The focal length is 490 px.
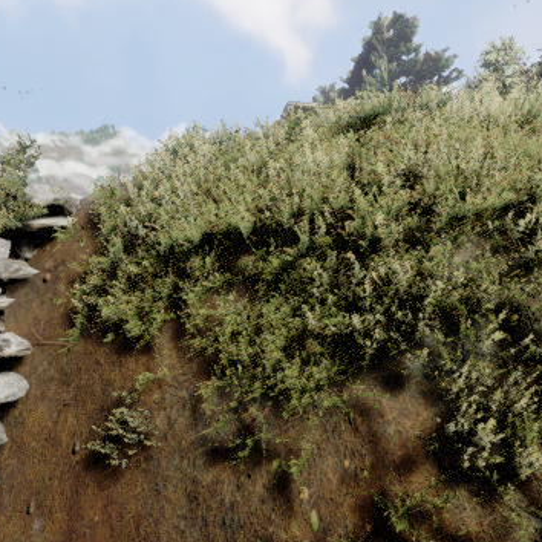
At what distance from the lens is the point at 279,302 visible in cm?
259

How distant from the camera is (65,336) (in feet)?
9.76

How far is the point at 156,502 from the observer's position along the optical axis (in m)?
2.34

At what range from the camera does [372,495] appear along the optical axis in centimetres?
201

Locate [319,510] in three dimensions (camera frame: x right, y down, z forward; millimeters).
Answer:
(216, 1073, 2061)

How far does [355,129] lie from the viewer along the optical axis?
3.43 meters

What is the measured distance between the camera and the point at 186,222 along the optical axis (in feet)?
9.01

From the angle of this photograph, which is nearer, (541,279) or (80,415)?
(541,279)

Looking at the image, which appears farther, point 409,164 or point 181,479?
point 409,164

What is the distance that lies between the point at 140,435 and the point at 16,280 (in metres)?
1.33

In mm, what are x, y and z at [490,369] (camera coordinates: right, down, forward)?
(943, 434, 2108)

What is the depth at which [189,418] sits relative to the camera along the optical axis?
2.47m

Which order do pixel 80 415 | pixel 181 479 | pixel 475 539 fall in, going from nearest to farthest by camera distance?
1. pixel 475 539
2. pixel 181 479
3. pixel 80 415

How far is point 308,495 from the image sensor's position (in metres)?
2.11

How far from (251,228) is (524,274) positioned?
1.37 meters

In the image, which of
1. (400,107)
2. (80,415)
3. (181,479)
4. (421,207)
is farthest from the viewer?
(400,107)

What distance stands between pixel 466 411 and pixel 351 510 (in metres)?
0.66

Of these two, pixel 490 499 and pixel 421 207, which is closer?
pixel 490 499

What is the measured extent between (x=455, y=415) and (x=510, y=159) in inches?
53.1

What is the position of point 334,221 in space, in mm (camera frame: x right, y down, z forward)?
(330, -244, 2673)

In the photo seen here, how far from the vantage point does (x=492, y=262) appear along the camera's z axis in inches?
96.9

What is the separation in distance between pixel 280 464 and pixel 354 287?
2.97ft

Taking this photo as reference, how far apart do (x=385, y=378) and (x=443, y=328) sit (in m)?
0.34
